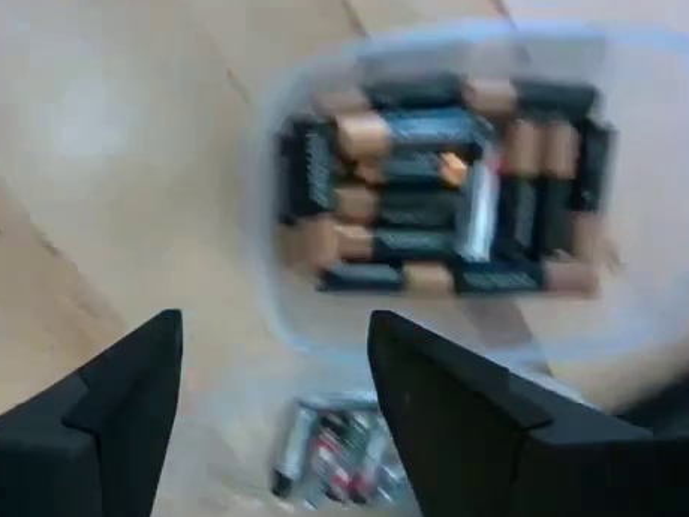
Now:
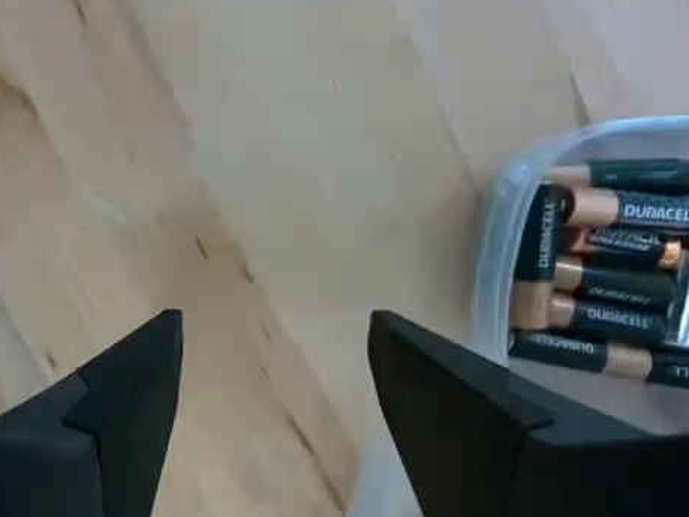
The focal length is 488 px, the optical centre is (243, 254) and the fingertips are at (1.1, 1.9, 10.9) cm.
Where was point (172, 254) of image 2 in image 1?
out of view
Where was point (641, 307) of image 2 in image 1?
[432, 227]
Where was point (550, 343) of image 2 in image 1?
[354, 276]
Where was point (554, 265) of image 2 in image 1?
[335, 198]
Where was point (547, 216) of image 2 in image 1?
[309, 147]
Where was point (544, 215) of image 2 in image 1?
[306, 145]
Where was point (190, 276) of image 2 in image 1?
out of view
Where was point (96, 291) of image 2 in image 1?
out of view
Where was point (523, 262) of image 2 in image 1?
[298, 199]
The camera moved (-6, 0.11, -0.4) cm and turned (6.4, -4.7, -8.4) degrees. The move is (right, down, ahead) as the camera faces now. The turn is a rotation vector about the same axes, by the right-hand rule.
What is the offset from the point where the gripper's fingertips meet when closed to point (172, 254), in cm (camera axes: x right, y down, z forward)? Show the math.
Same point in image 1: out of view, so can't triangulate
Depth by eye ≈ 19.2 cm
Right of the camera = (x - centre x) * depth / focal length = (172 - 243) * 19.2 / 488 = -2.8 cm
Down from the camera = (y - centre y) * depth / focal length = (254 - 254) * 19.2 / 488 = 0.0 cm
From the fingertips = (right, down, depth) - fingertips = (-2.8, 0.0, 19.2) - (1.1, 1.9, 10.9) = (-3.9, -1.9, 8.3) cm
Between the fingers? no
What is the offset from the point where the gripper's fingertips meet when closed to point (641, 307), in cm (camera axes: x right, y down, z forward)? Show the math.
Same point in image 1: (432, 227)
Lens distortion: small
With the camera's turn undone = (432, 227) rotated by (-6.4, 4.7, 8.4) degrees = (478, 313)
Parallax in x = 478 - 641 = -163 px
Pixels from centre = 478 - 243 = 235 px
Depth = (focal length * move right - pixels from centre * move ahead) / parallax = (488 * (-6) - 235 * (-0.4)) / (-163) = (-2928 - (-94)) / (-163) = -2834 / (-163) = 17.4 cm
Right of the camera ≈ 14.4 cm
Down from the camera ≈ 1.9 cm
From the fingertips = (right, down, depth) - fingertips = (14.4, 1.9, 17.4) - (1.1, 1.9, 10.9) = (13.3, 0.0, 6.5) cm
Between the fingers? no
